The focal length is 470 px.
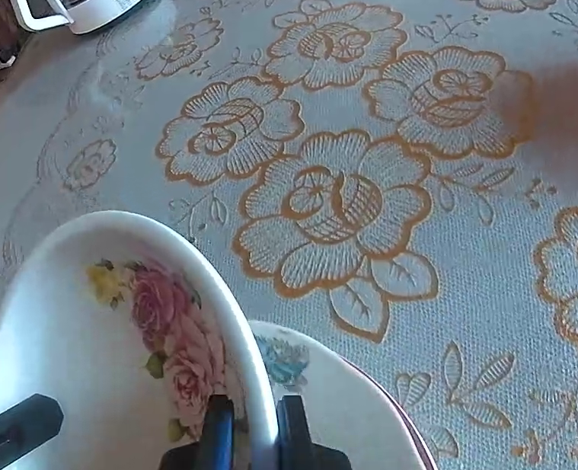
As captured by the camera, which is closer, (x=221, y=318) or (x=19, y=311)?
(x=221, y=318)

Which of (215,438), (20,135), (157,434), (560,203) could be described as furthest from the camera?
(20,135)

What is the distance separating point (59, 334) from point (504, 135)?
25.1cm

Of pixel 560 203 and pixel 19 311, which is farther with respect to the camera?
pixel 560 203

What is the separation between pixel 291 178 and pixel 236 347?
0.601ft

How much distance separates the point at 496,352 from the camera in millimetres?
190

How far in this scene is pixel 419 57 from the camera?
11.99 inches

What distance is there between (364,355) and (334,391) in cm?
4.5

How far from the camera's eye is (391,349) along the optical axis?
8.13 inches

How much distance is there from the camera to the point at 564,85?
254 millimetres

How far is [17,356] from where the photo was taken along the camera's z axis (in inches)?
6.39

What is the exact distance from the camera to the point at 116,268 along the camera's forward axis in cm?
15.3

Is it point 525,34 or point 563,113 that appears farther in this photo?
point 525,34

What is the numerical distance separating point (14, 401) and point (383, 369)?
0.162 metres

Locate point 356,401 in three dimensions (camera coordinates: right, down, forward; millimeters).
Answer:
(25, 60, 162)

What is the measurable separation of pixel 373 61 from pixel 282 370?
233 millimetres

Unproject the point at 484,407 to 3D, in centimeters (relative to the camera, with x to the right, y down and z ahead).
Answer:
(8.5, 7.1, 17.9)

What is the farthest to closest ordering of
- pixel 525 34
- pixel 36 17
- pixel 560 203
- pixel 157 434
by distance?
pixel 36 17 → pixel 525 34 → pixel 560 203 → pixel 157 434

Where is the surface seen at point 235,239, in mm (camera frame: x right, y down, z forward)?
(-31, 3, 269)

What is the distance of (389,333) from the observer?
0.211 metres

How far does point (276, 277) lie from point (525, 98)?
0.190m

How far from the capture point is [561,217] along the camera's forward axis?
212 millimetres

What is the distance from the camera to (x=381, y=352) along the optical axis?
207mm
